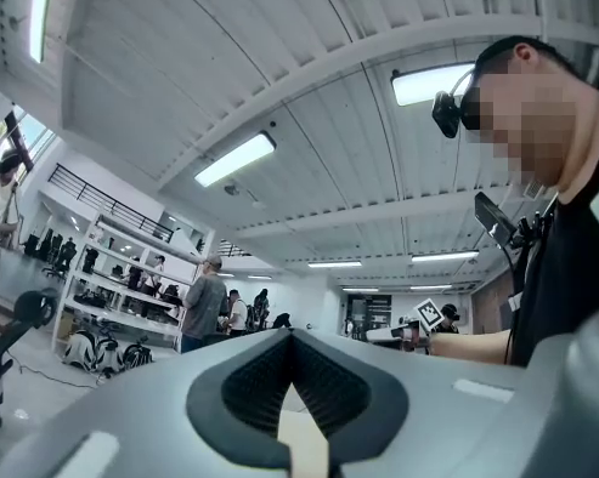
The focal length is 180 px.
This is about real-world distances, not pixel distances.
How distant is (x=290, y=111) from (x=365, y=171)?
3.490 ft

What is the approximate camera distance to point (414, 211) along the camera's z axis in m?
2.208

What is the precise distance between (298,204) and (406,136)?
175.7 cm

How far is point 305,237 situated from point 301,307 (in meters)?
2.887

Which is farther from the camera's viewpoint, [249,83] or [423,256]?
[423,256]

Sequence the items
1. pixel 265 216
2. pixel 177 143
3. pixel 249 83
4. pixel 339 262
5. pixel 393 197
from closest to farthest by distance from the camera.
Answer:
pixel 249 83 < pixel 177 143 < pixel 393 197 < pixel 265 216 < pixel 339 262

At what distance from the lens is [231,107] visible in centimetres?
144.5

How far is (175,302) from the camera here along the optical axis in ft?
7.849

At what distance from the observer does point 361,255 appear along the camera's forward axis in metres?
4.303

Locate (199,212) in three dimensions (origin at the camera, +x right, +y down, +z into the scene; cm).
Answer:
(-199.1, -52.7, 335.7)

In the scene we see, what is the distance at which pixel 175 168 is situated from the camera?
205.1 centimetres

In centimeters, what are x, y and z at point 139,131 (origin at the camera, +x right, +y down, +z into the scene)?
(-203.4, -139.3, 165.6)

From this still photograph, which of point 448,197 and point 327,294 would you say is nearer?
point 448,197

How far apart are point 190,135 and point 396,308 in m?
6.935

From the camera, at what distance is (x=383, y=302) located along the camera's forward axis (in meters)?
5.820

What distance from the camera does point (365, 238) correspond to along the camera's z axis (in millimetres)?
3495

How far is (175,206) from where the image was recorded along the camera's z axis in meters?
2.949

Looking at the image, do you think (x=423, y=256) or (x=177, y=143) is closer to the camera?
(x=177, y=143)

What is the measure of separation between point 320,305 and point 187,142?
5.228 m

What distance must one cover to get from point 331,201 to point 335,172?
1.935ft

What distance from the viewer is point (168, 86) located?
1.194 m

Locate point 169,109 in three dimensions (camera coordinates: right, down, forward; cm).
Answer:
(-135.7, -138.3, 143.1)

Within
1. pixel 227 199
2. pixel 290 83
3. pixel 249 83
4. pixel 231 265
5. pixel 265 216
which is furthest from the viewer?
pixel 231 265
